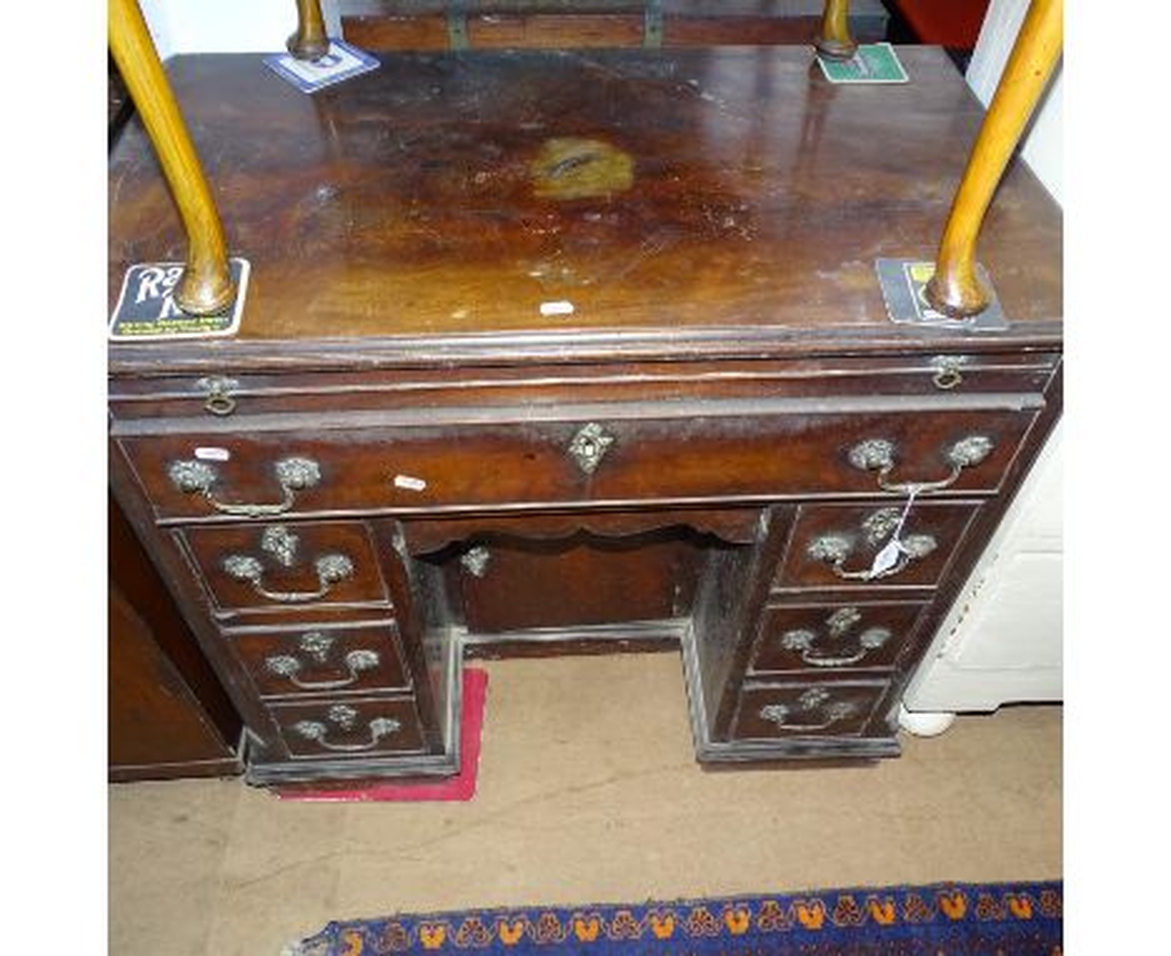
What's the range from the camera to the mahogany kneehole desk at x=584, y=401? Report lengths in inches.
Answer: Estimated at 41.4 in.
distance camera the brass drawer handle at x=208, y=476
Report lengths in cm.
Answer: 106.2 cm from the camera.
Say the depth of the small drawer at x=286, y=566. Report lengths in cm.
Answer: Depth: 116.3 cm.
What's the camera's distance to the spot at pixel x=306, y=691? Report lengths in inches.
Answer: Approximately 51.6 in.
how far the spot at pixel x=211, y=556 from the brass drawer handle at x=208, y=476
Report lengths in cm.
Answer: Roughly 11.1 cm.
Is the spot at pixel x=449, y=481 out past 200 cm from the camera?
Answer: no
